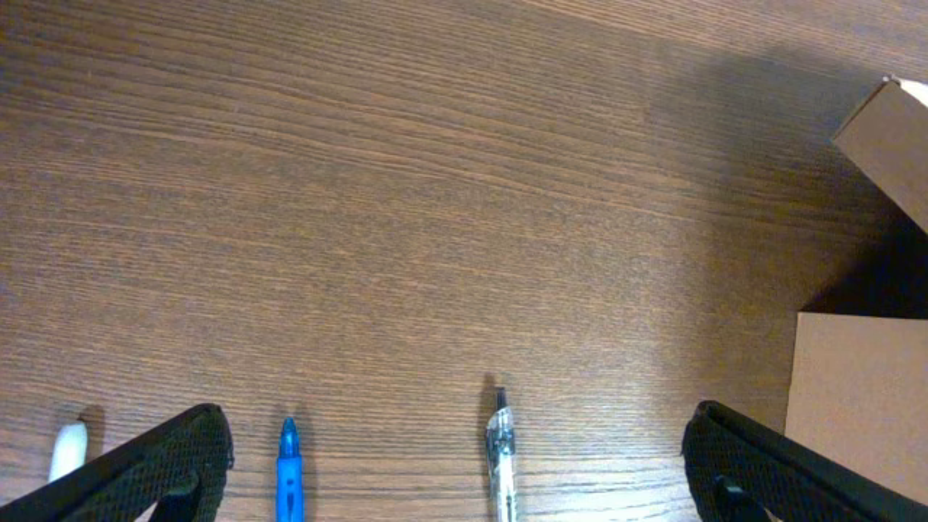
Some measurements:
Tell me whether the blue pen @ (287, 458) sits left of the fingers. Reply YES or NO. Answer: YES
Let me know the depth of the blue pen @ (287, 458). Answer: That's 8.4 inches.
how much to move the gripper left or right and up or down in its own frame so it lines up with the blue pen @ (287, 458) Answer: Go 3.2 inches to the left and 4.0 inches down.
